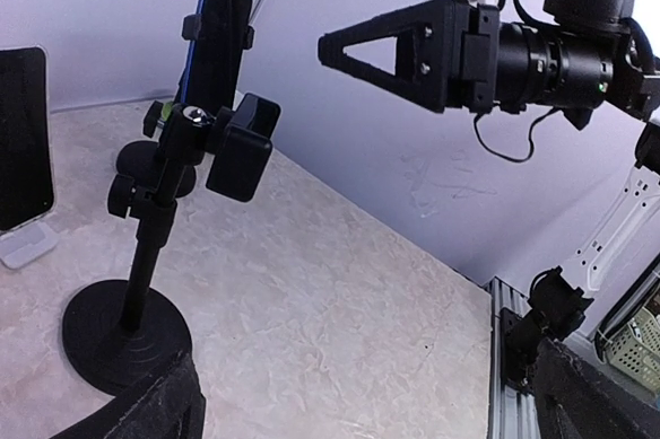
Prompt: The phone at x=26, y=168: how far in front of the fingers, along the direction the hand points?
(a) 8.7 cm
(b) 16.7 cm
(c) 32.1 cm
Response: (b)

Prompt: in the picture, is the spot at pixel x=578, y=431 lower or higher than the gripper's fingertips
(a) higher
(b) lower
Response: (b)

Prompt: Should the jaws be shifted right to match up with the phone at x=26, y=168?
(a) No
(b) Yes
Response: (a)

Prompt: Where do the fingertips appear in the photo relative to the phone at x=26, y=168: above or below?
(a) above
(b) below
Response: (b)

